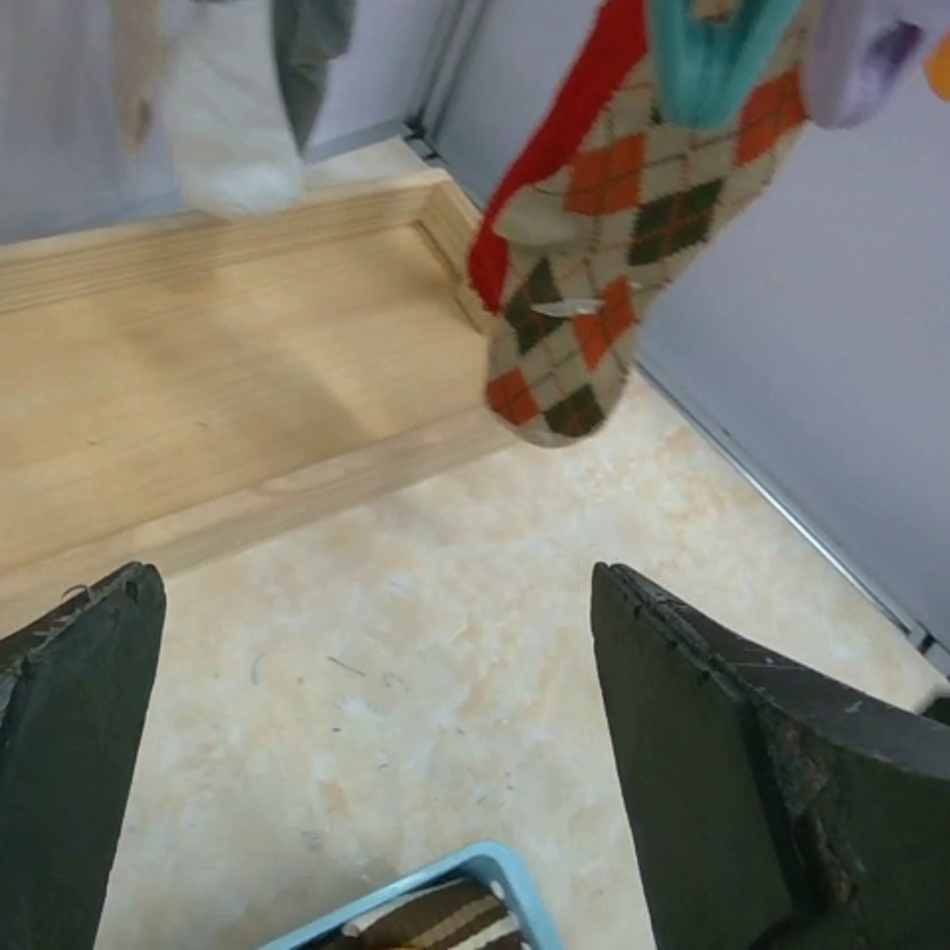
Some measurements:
Prompt: Must the jaws be moved left so they line up with the argyle sock located at (x=570, y=278)?
Response: no

Prompt: How far to go forward till I'm level with the argyle sock located at (x=570, y=278)?
Response: 227 mm

